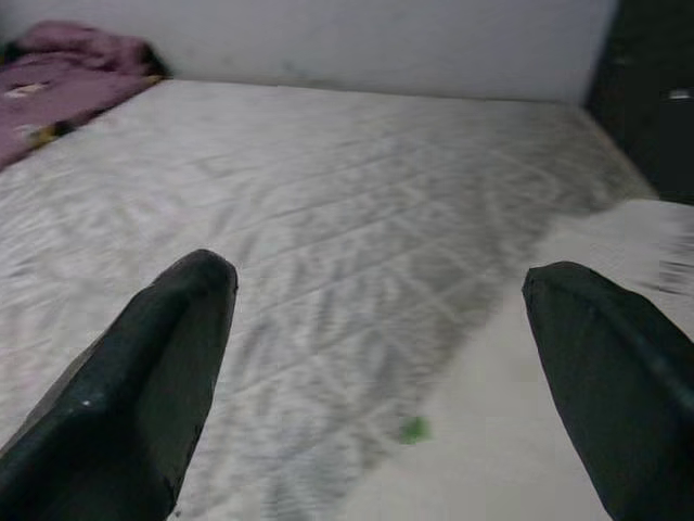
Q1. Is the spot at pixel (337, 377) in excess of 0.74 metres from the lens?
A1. No.

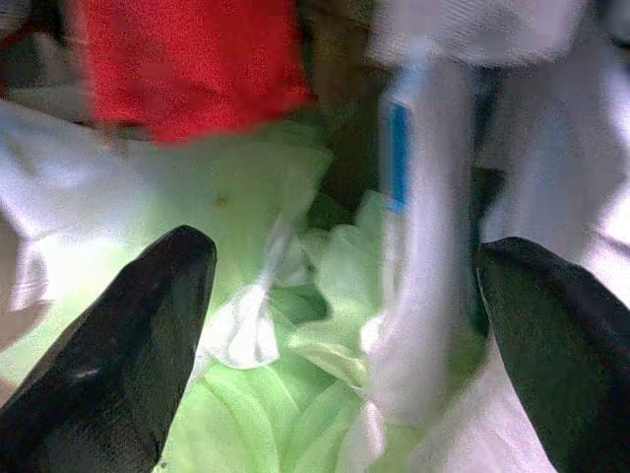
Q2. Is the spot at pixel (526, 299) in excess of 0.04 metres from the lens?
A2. Yes.

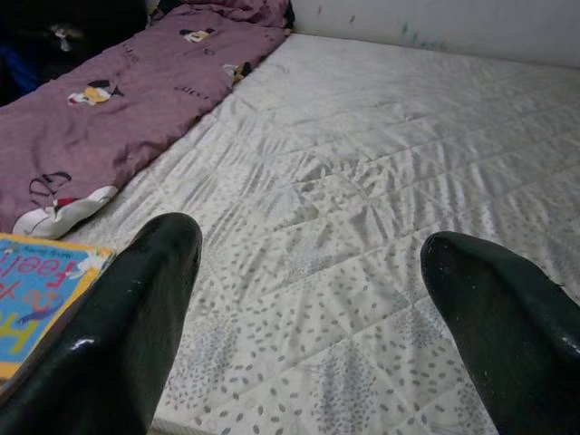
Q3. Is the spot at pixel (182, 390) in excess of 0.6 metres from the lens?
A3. No.

